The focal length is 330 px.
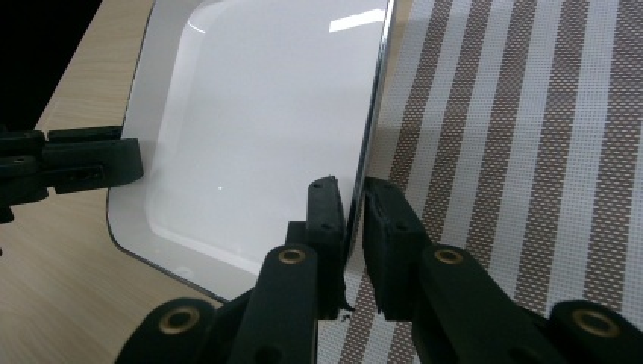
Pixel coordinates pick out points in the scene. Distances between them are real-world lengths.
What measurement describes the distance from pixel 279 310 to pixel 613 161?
0.158m

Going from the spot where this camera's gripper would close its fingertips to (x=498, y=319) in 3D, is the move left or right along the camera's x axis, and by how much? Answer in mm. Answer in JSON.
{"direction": "right", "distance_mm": 19}

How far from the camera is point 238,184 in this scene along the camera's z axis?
0.494ft

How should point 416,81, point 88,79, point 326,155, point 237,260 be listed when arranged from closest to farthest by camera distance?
point 326,155 → point 237,260 → point 416,81 → point 88,79

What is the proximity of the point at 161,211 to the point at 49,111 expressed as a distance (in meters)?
0.411

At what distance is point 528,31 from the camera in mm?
174

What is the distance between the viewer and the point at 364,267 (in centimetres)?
17.3

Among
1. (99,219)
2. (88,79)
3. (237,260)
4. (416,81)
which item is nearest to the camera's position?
(237,260)

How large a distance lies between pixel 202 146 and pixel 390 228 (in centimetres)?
12.5

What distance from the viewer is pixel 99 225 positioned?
0.989 ft

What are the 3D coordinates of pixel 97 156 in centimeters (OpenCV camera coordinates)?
(-11.0, -1.2, 16.2)

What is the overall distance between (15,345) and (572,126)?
0.452 meters

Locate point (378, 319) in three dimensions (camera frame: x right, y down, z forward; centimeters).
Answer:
(2.8, 6.7, 16.1)

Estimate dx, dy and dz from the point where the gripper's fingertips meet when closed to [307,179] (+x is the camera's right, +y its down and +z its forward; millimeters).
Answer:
(-14, -7, 11)

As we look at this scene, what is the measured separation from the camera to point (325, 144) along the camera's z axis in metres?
0.121

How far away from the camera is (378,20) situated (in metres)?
0.116

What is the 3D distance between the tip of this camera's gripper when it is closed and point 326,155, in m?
0.018

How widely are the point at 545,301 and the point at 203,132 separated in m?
0.173

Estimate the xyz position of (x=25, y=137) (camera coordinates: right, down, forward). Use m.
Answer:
(-0.152, -0.023, 0.168)

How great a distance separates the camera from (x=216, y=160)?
0.163 meters

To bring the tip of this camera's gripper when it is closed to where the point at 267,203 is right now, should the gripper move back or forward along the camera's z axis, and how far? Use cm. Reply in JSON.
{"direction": "forward", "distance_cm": 2.3}

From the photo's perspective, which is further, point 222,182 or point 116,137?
point 116,137

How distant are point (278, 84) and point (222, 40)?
2.13 inches

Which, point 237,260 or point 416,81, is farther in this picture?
point 416,81

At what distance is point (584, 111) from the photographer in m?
0.149

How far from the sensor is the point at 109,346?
24.2 centimetres
